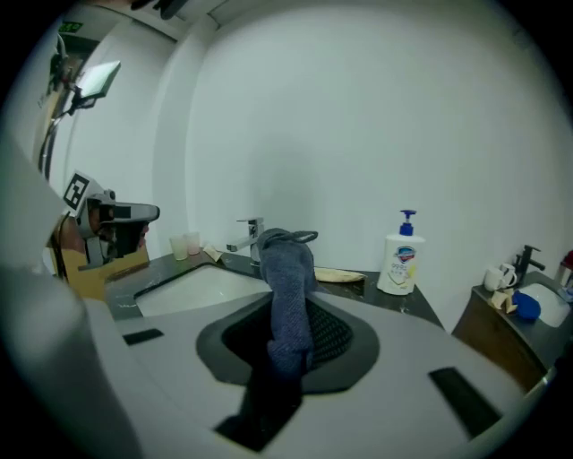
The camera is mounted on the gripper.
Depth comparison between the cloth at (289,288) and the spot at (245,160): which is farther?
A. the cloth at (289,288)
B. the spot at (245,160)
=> B. the spot at (245,160)
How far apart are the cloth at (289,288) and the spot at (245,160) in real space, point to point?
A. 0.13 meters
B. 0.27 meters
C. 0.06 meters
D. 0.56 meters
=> D. 0.56 meters
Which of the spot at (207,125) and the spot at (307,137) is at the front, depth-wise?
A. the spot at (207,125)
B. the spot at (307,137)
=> B. the spot at (307,137)
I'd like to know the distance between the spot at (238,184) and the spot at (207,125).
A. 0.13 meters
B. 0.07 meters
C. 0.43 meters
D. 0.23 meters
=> C. 0.43 meters
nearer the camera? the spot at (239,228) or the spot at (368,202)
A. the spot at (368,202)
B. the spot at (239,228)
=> A. the spot at (368,202)
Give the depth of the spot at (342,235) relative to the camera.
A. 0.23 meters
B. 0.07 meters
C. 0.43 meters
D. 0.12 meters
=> C. 0.43 meters
